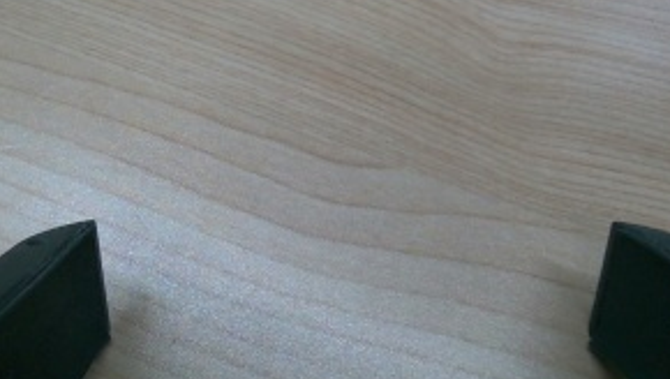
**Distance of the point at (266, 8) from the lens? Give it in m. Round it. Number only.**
0.14

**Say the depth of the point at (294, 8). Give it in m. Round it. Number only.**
0.14

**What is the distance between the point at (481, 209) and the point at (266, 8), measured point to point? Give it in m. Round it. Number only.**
0.08

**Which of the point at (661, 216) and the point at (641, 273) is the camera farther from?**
point at (661, 216)

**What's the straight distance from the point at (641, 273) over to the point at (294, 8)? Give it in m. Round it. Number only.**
0.10

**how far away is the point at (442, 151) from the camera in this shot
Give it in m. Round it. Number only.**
0.12

